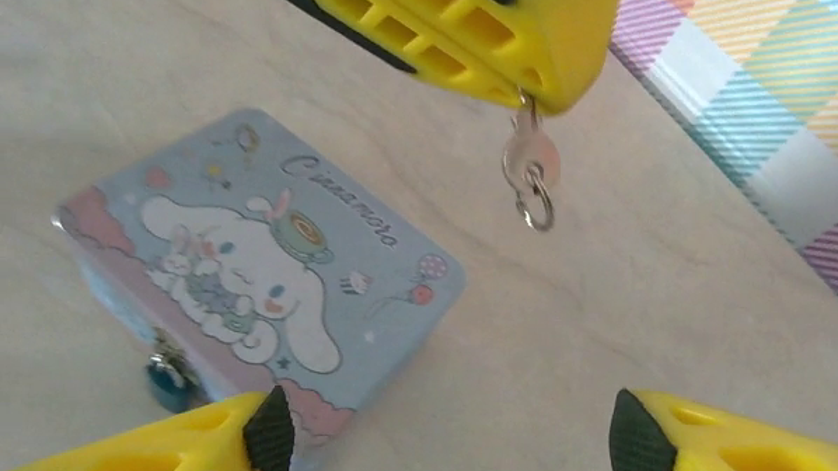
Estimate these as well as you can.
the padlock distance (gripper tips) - 224 millimeters
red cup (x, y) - no red cup in this image
